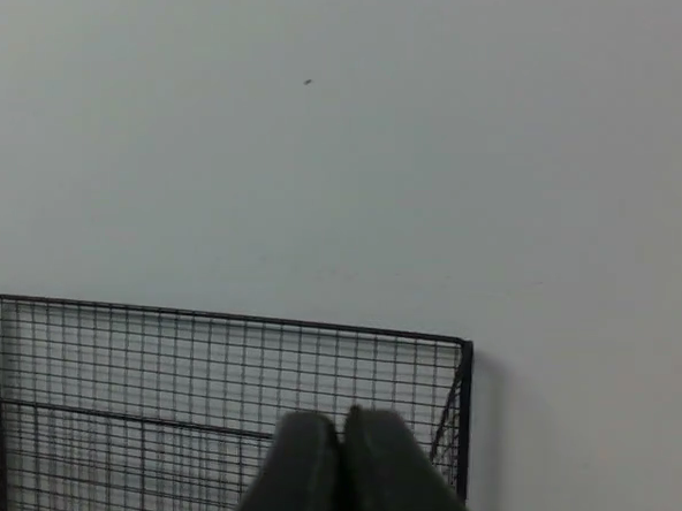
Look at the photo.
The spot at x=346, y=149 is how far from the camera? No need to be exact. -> 64 cm from the camera.
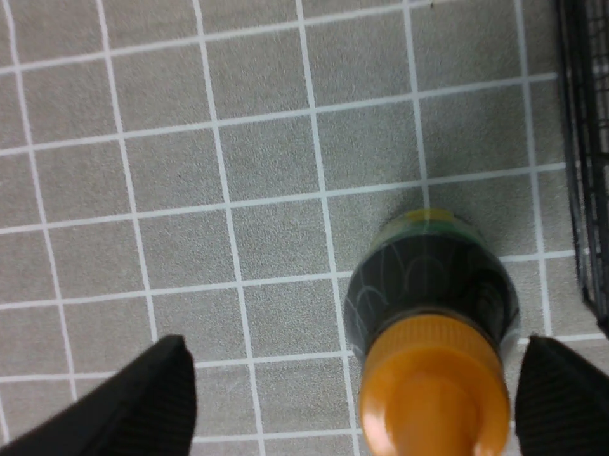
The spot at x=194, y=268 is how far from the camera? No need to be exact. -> 29 cm from the camera.
